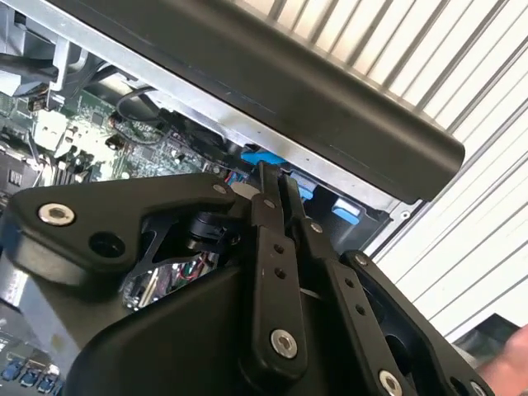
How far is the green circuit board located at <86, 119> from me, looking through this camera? ~338 millimeters
